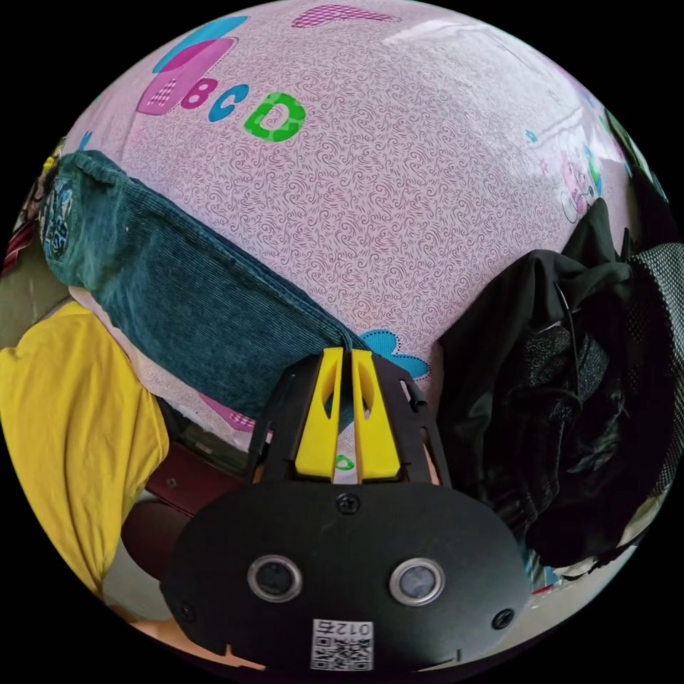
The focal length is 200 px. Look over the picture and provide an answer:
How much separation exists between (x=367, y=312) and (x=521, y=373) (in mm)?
187

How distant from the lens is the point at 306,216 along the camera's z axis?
139 mm

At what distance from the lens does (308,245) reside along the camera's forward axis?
0.500ft

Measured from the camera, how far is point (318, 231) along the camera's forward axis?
146 mm

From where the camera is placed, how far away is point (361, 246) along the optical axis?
0.15 meters

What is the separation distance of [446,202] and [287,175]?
0.427 ft

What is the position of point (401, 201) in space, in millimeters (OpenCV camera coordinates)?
(46, -116, 129)

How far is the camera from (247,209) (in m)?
0.13

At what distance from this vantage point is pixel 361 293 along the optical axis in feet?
0.57

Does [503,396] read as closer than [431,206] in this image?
No

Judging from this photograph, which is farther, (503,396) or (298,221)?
(503,396)

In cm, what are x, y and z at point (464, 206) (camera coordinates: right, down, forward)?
(10.2, -11.9, 12.4)

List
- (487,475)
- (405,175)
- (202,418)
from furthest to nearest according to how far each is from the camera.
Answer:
1. (202,418)
2. (487,475)
3. (405,175)

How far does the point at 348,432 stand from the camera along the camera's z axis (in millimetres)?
293

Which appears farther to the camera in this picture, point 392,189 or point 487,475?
point 487,475

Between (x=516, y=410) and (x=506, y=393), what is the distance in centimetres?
2.3

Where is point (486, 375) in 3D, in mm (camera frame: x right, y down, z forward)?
(132, 24, 155)

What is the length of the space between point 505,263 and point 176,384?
470 mm

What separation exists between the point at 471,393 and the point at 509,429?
0.07 m

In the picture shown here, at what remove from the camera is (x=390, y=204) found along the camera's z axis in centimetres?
13.1

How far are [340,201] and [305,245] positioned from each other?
46 millimetres

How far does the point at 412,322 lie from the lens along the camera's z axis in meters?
0.19

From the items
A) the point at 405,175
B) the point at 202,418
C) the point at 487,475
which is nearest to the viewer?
the point at 405,175
